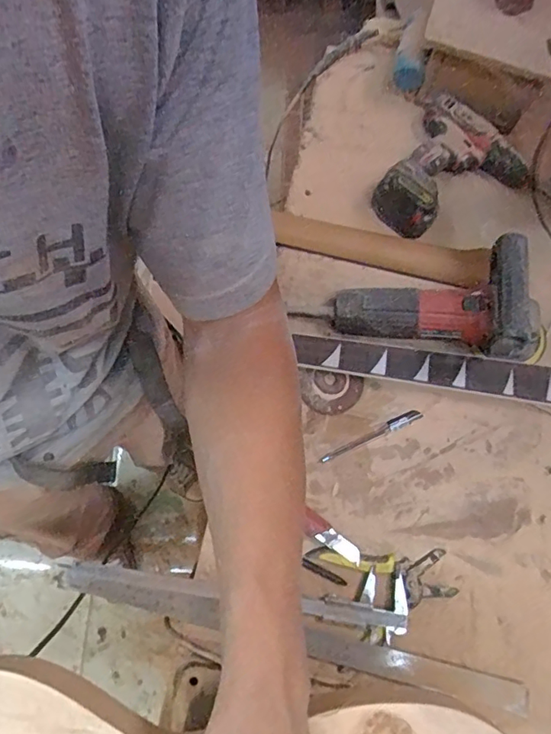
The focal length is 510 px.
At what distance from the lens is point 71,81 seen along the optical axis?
198 millimetres

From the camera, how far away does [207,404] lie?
326 millimetres

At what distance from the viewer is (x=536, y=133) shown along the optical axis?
0.796 metres

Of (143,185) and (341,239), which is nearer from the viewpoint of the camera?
(143,185)

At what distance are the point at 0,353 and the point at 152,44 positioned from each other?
0.701ft

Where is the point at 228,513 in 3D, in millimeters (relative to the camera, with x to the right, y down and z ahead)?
(-27, 86, 301)

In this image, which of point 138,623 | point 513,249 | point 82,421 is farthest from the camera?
point 138,623

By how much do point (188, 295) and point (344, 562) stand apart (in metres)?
0.424

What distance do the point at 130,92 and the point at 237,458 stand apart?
0.637 feet

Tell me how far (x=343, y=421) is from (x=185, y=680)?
1.124 ft

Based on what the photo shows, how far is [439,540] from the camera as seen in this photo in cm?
61.9

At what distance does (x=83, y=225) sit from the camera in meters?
0.256

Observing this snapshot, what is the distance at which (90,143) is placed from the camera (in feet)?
0.722

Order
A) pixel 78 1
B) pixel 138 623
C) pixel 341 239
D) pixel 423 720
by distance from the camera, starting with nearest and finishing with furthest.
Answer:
pixel 78 1 < pixel 423 720 < pixel 341 239 < pixel 138 623

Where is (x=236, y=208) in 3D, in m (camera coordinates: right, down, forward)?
(-0.022, -0.087, 0.284)

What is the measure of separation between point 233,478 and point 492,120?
71.3 cm

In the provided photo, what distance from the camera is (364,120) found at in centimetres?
80.1

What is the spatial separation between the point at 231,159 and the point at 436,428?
1.607 feet

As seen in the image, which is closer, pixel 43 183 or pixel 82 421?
pixel 43 183

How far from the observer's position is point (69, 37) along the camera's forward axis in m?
0.189

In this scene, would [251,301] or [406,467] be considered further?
[406,467]

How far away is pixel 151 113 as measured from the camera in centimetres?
22.8

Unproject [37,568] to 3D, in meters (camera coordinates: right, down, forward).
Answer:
(-0.573, 0.483, 1.236)
